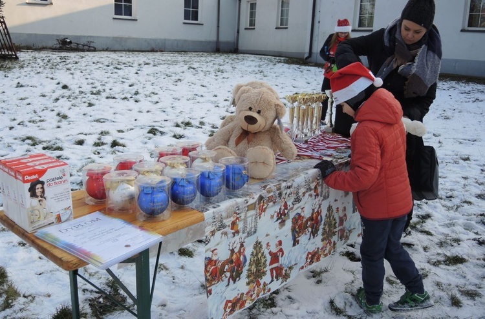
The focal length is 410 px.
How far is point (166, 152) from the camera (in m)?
2.014
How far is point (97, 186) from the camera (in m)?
1.705
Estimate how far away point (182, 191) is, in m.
1.668
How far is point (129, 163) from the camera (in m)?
1.875
